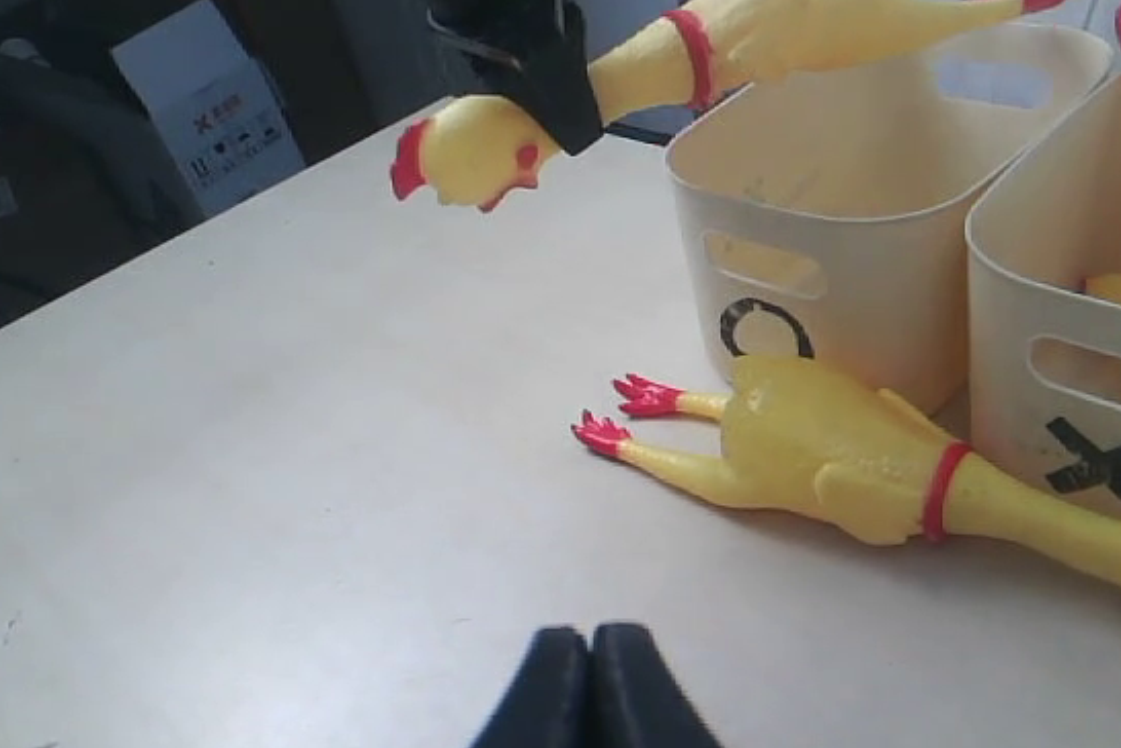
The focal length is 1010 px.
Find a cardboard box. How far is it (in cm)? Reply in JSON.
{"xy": [206, 89], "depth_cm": 167.4}
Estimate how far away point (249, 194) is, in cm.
177.2
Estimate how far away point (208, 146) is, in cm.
169.6
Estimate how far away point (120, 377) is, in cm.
78.1
